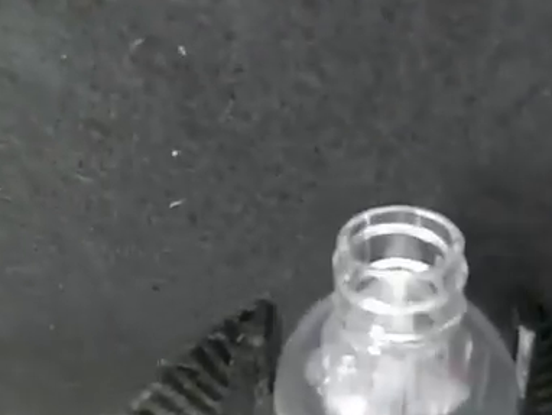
Next: depth of pixel column 38, row 252 minus depth of pixel column 244, row 328. Answer in centimeters.
Answer:
4.2 cm
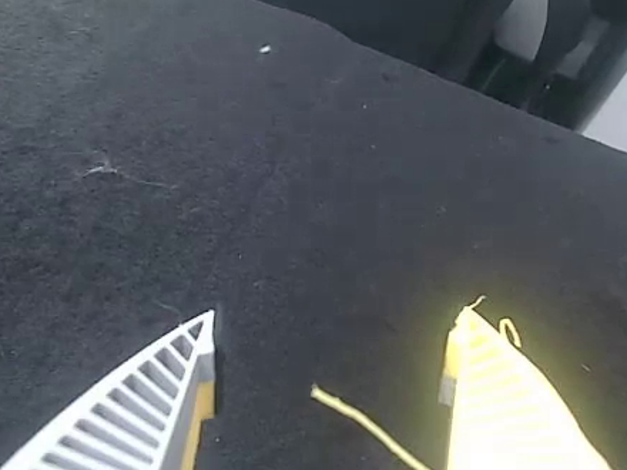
Next: depth of pixel column 154, row 10 minus depth of pixel column 29, row 346. Answer in centimeters.
Answer:
16.9 cm
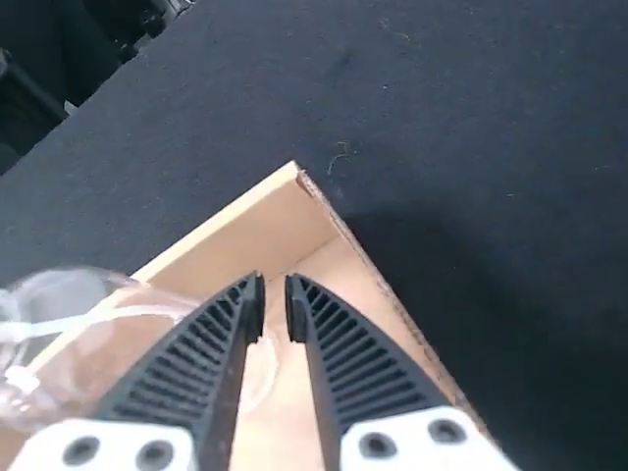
Next: depth of pixel column 248, row 128 minus depth of pixel column 570, row 85. Answer in centimeters.
Answer:
5.5 cm
